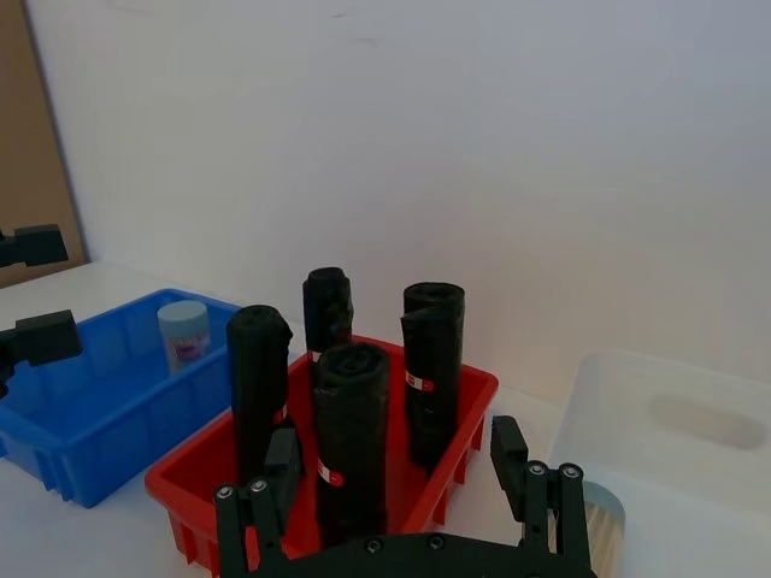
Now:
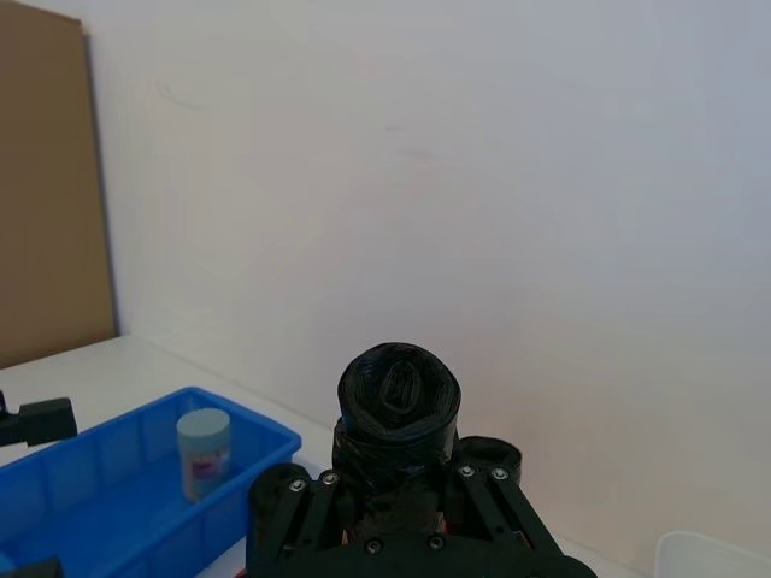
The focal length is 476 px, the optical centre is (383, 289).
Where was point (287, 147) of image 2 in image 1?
[234, 46]
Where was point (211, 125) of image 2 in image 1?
[154, 31]
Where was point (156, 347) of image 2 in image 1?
[127, 269]
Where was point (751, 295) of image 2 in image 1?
[656, 142]
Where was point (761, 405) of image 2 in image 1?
[666, 240]
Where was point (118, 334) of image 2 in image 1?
[88, 260]
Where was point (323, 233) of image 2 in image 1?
[278, 131]
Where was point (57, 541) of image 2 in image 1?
[61, 420]
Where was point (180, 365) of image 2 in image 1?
[153, 282]
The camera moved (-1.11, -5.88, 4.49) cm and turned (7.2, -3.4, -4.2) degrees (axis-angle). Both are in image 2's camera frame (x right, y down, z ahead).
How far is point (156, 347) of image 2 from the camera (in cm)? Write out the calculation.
In image 1: (127, 269)
Lens distortion: small
Corrected for the turn = (127, 269) rotated by (-7.2, 3.4, 4.2) degrees = (162, 311)
Disparity in y = 311 - 347 = -36 px
Pixels from centre = 311 - 289 = 22 px
Depth = (focal length × move down - pixels from centre × move ahead) / disparity = (476 × (-5.88) - 22 × 4.49) / (-36) = (-2798.88 - 98.78) / (-36) = -2897.66 / (-36) = 80.5 cm
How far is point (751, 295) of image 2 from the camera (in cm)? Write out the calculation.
In image 1: (656, 142)
Lens distortion: small
Corrected for the turn = (656, 142) rotated by (-7.2, 3.4, 4.2) degrees = (695, 223)
Disparity in y = 223 - 295 = -72 px
Pixels from centre = 223 - 289 = -66 px
Depth = (focal length × move down - pixels from centre × move ahead) / disparity = (476 × (-5.88) - (-66) × 4.49) / (-72) = (-2798.88 - (-296.34)) / (-72) = -2502.54 / (-72) = 34.8 cm
